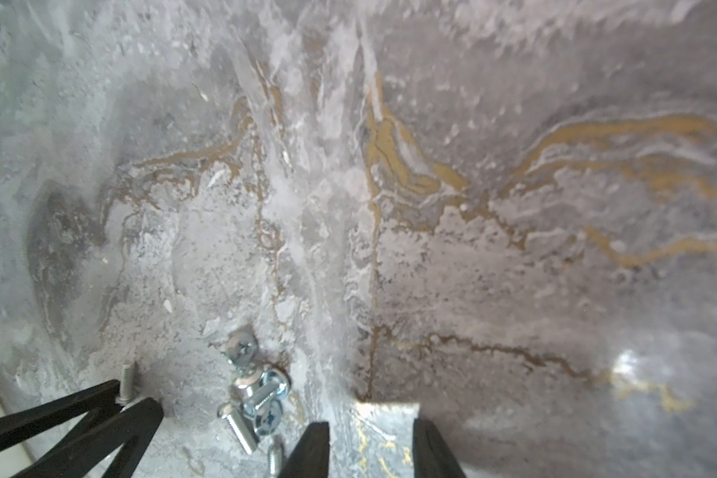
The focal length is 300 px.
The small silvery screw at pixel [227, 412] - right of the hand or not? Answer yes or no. no
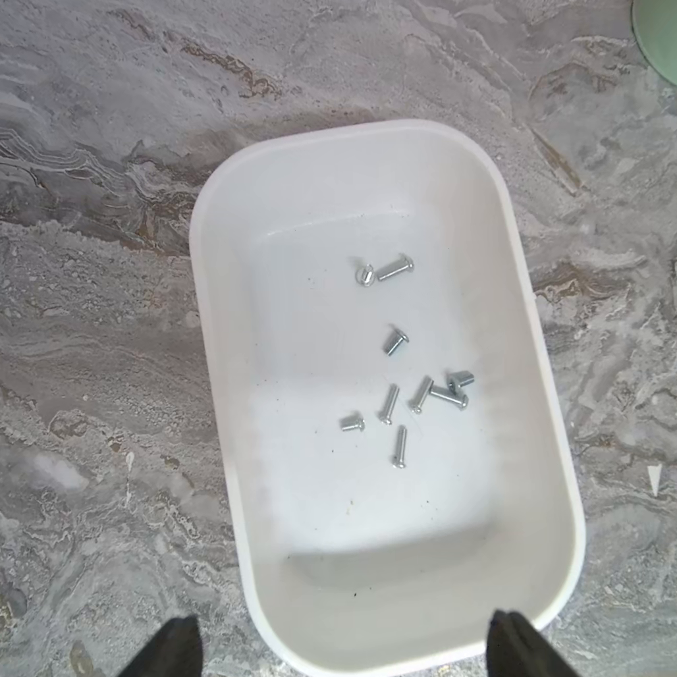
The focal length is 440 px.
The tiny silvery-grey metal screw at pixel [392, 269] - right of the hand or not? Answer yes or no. yes
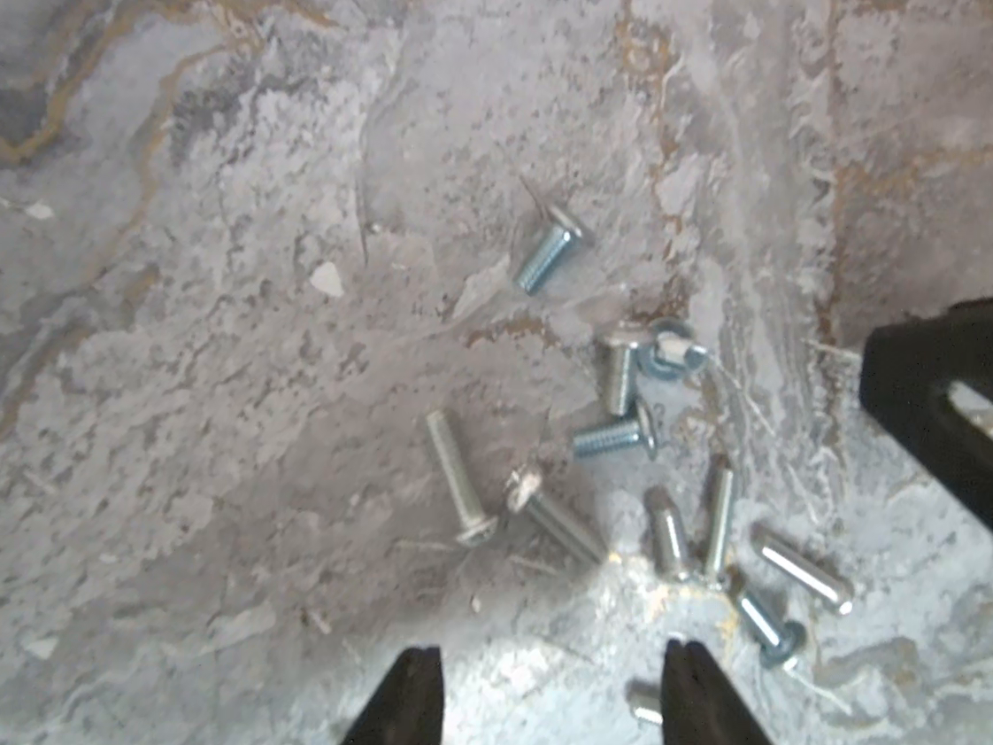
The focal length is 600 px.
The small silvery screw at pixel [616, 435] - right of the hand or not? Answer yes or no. yes
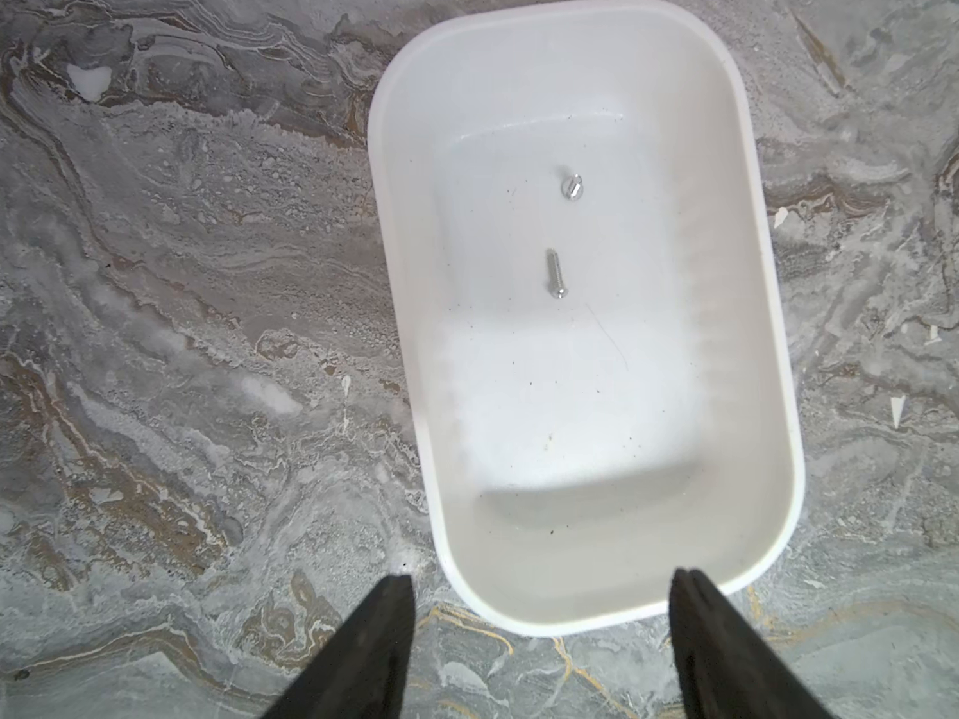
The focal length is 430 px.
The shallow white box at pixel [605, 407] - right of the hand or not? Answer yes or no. yes
